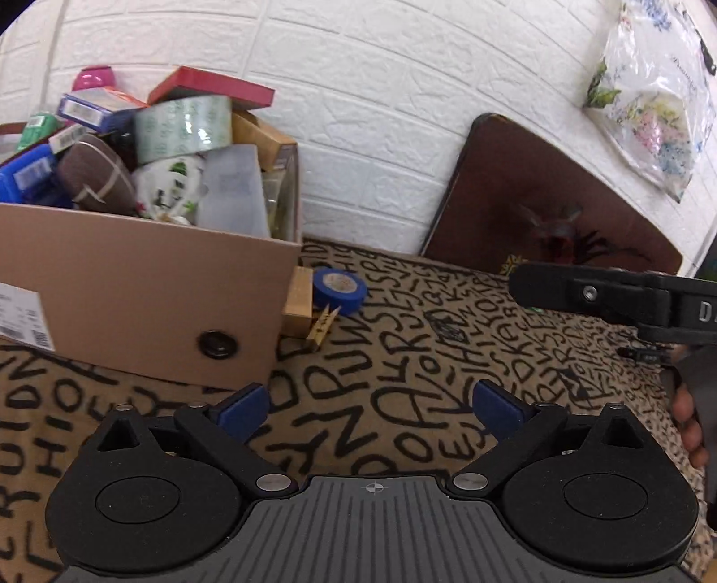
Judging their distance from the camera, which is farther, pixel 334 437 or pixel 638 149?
pixel 638 149

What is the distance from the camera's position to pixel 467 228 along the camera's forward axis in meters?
0.505

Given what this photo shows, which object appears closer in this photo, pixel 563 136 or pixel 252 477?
pixel 252 477

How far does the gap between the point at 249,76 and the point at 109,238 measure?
31.5cm

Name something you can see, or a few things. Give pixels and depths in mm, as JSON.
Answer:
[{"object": "light wooden clothespin", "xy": [323, 330], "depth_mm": 275}, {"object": "tan cloth", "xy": [403, 359], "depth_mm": 300}, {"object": "pale green patterned tape roll", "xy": [184, 128], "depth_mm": 198}, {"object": "dark brown board", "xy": [538, 193], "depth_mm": 486}, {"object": "bright blue tape roll", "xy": [339, 292], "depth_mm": 320}, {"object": "wall", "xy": [381, 112], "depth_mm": 389}]

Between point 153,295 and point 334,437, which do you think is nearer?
point 153,295

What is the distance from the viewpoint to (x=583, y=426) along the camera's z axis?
0.264 feet

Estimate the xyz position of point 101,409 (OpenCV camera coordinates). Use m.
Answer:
(-0.174, 0.068, 0.155)

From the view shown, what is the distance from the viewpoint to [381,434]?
22.5 centimetres

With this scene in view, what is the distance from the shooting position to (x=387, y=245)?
1.692 feet

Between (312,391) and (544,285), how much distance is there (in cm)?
17.2

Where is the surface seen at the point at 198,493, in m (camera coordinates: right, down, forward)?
(-0.034, 0.037, 0.052)

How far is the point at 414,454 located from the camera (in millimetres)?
220

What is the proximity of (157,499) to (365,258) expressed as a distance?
0.399m

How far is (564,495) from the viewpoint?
50 millimetres

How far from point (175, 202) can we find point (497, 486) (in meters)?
0.215

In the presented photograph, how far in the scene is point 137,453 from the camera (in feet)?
0.199

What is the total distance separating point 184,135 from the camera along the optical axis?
201mm
